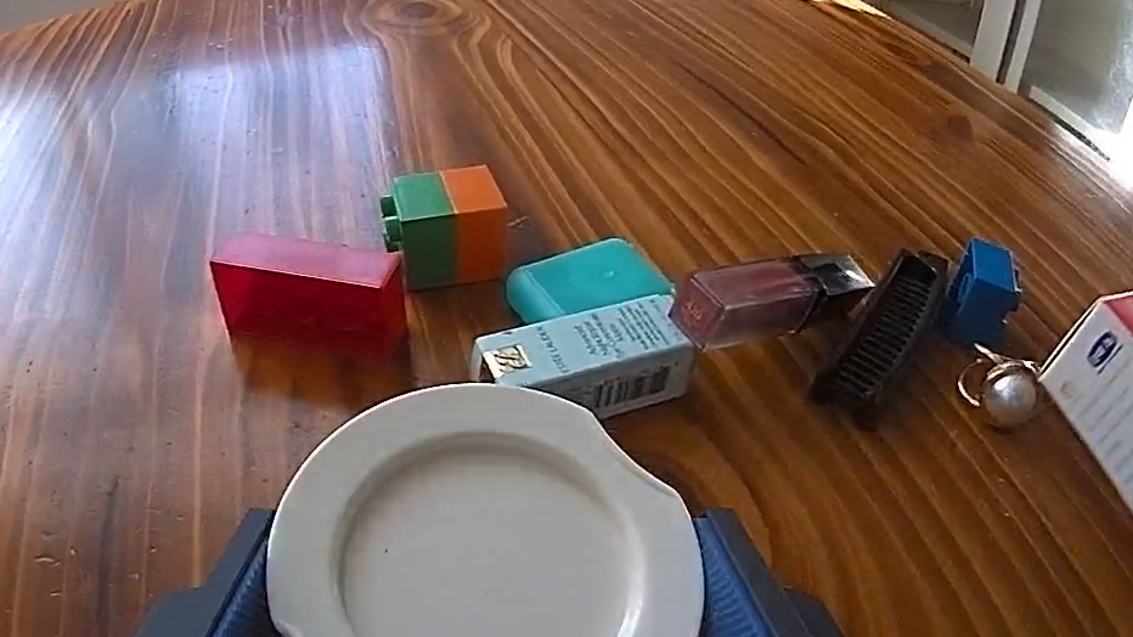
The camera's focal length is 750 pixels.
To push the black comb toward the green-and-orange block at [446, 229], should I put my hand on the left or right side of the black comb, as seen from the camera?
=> right
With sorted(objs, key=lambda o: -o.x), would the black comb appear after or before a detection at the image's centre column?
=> before
